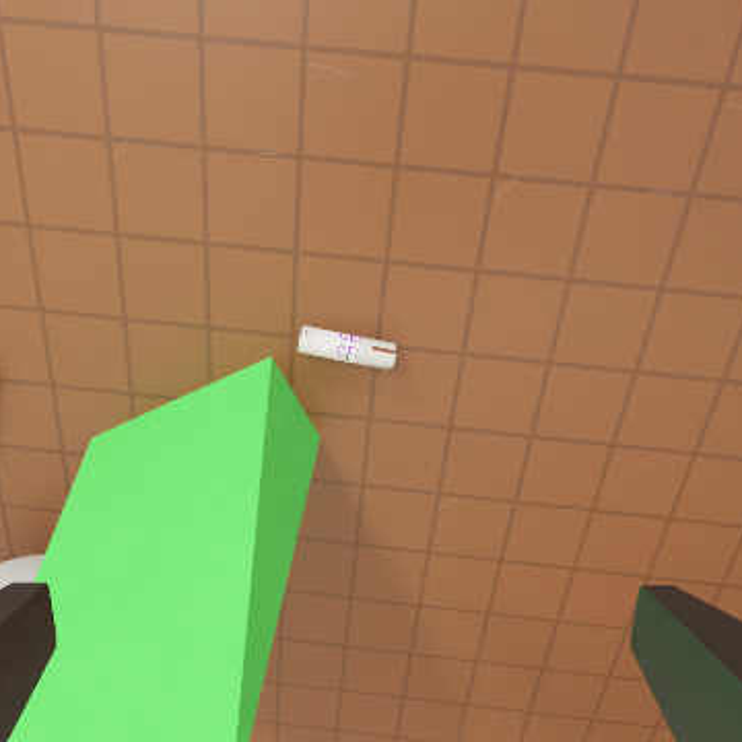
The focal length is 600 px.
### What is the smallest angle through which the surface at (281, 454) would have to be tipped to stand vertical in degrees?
0

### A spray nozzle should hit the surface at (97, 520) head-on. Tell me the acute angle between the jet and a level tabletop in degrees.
15

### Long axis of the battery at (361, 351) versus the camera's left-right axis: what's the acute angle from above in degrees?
11

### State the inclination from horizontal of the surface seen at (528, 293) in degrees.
0

